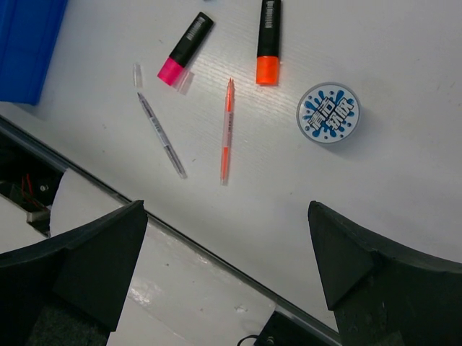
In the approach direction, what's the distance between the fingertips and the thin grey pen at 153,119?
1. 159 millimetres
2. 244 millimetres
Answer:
2. 244 millimetres
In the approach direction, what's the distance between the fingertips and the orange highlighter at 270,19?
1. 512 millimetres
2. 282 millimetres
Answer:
2. 282 millimetres
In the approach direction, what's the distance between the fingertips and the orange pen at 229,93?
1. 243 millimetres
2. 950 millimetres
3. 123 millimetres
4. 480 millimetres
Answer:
1. 243 millimetres
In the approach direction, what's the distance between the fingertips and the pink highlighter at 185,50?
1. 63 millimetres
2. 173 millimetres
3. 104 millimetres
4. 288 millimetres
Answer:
4. 288 millimetres
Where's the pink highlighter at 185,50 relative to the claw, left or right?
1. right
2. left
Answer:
2. left
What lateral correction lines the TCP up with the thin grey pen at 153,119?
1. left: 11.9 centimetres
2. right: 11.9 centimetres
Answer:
1. left: 11.9 centimetres
